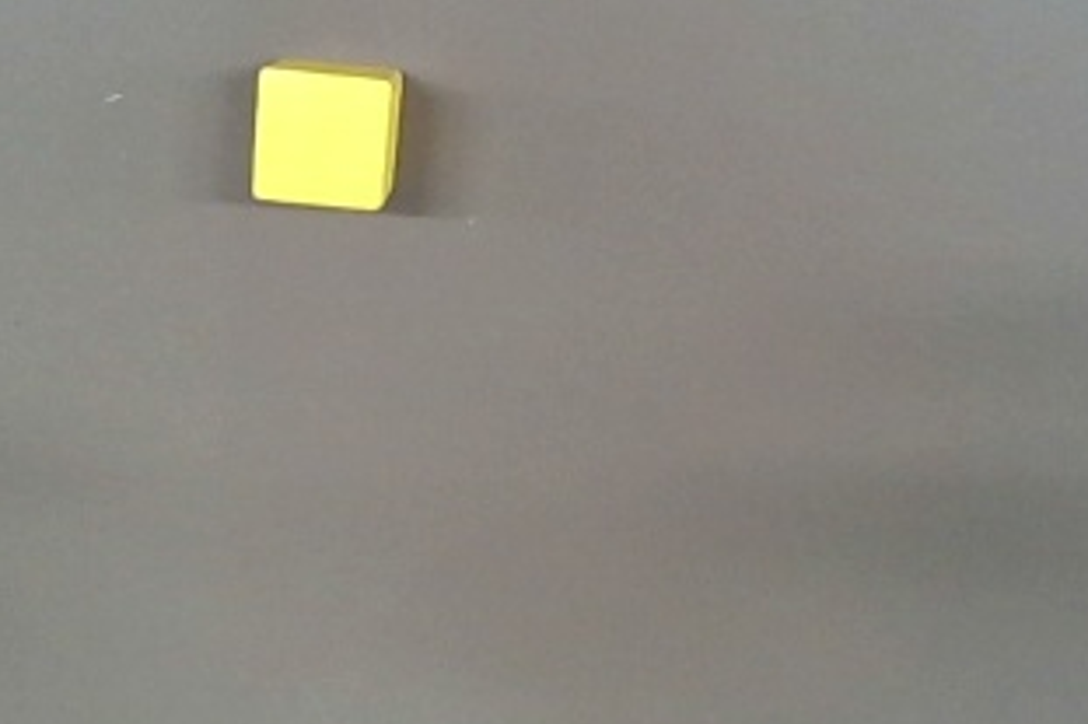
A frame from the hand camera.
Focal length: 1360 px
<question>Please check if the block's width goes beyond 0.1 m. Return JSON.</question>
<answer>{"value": false}</answer>
